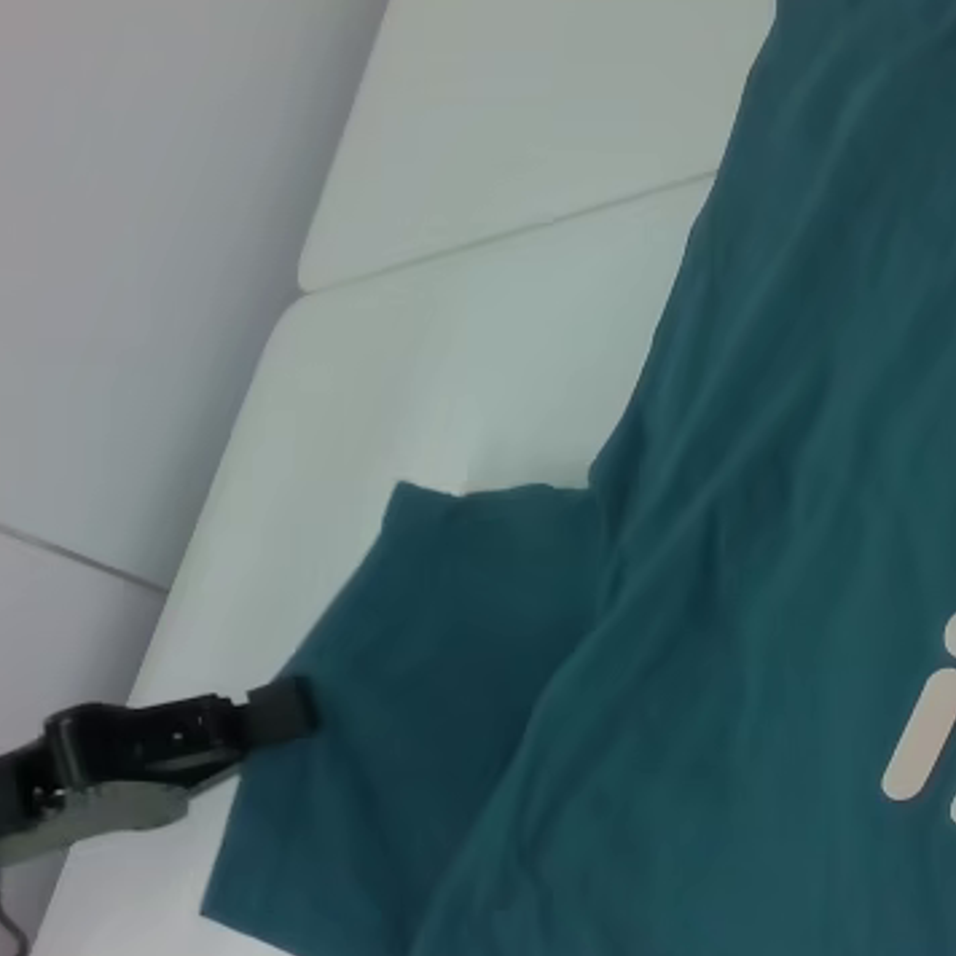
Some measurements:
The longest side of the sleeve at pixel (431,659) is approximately 17.7 centimetres.
